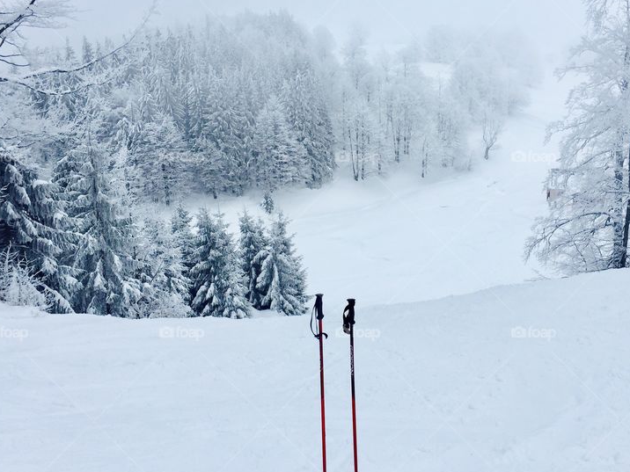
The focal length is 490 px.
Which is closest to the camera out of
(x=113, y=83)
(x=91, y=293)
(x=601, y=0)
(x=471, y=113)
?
(x=601, y=0)

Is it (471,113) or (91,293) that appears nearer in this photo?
(91,293)

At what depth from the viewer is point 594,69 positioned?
15112 millimetres

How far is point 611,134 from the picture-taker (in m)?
15.0

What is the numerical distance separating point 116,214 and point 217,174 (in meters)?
34.7

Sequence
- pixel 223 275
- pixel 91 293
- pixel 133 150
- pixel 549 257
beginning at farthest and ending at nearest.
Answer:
pixel 133 150, pixel 223 275, pixel 91 293, pixel 549 257

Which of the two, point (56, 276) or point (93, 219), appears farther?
point (93, 219)

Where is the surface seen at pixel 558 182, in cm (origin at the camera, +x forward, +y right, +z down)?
(1678, 856, -189)

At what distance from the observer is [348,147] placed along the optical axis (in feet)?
210

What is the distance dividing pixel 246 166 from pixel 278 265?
1248 inches

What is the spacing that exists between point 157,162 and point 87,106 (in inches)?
1683

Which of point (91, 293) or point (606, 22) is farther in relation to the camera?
point (91, 293)

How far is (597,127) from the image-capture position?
14708 millimetres

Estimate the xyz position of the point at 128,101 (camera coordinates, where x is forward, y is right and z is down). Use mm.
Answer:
(57952, -21857, -15827)

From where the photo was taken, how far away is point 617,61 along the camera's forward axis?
14.5 metres

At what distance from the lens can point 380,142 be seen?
6023 centimetres

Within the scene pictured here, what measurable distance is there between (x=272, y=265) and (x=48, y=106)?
51.6 feet

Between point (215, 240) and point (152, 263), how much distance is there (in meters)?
3.28

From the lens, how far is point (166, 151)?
55.7 m

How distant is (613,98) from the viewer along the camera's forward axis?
1436 cm

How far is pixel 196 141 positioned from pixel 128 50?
47.6m

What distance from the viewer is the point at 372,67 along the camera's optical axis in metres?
74.1

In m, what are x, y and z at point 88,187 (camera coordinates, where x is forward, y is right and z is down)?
(22.27, -10.04, -2.18)
